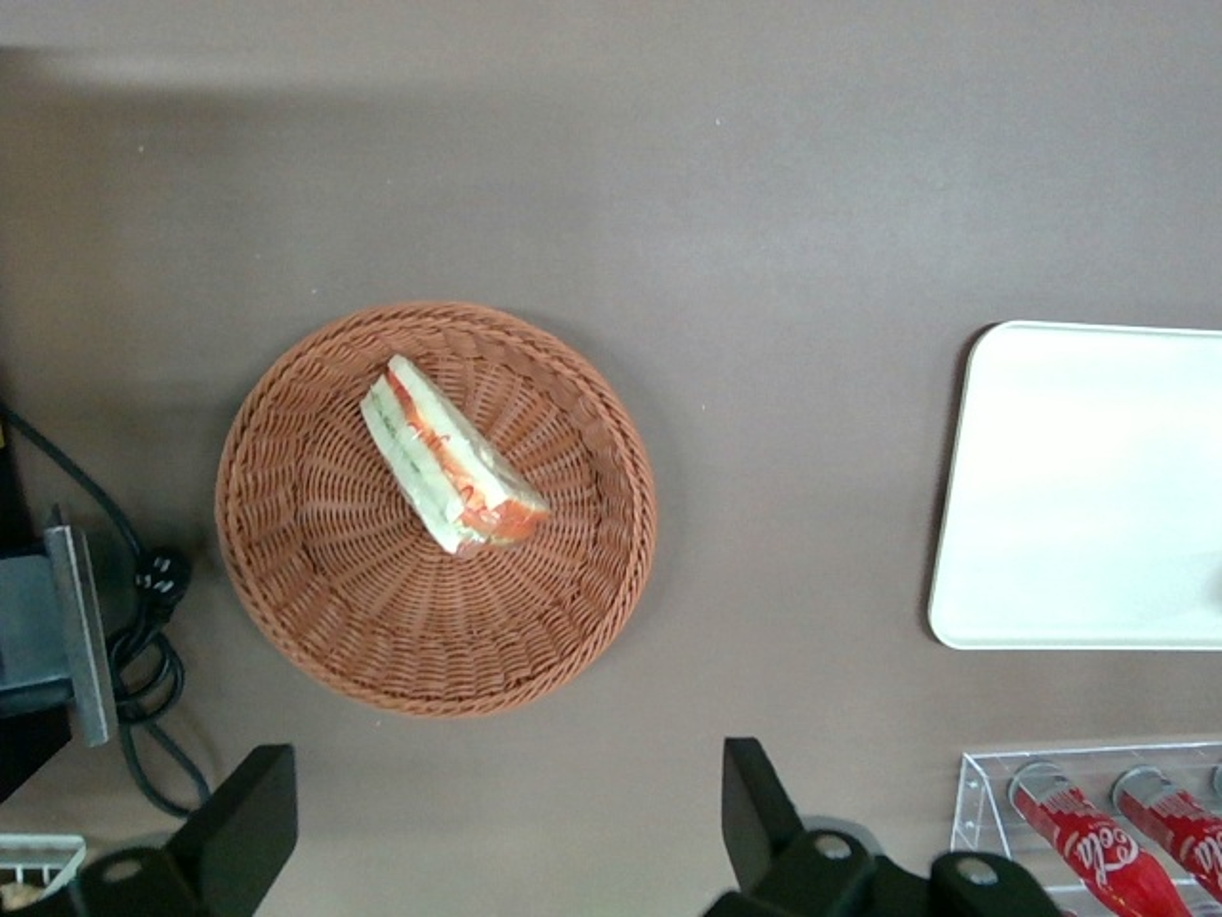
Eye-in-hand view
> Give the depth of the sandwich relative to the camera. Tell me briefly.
44.6 cm or so.
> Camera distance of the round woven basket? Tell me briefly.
It's roughly 52.6 cm from the lens.
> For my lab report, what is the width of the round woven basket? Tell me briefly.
It measures about 29.1 cm.
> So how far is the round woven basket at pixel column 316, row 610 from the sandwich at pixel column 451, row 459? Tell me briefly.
Estimated: 17.6 cm.
